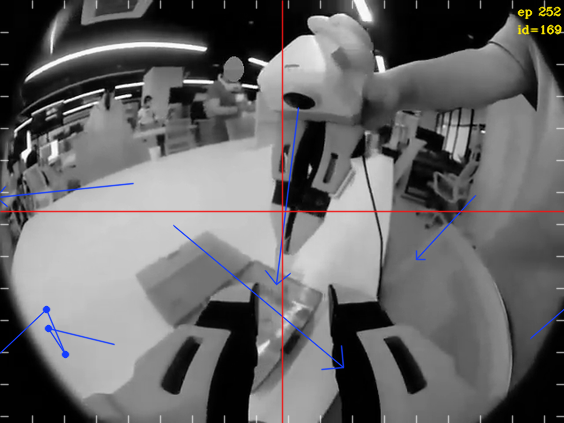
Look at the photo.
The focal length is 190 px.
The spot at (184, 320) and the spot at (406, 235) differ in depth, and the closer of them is the spot at (184, 320).
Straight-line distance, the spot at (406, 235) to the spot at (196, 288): 231.5 cm.
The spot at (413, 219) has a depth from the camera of 229.4 cm.
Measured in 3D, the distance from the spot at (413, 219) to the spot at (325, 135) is 278.0 cm.
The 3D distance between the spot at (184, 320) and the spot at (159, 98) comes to 455.3 cm.
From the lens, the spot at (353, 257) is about 36.1 cm away.
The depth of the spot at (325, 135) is 15.9 cm.
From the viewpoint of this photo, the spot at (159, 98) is 283.9 cm away.
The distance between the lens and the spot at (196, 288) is 22.7 cm.
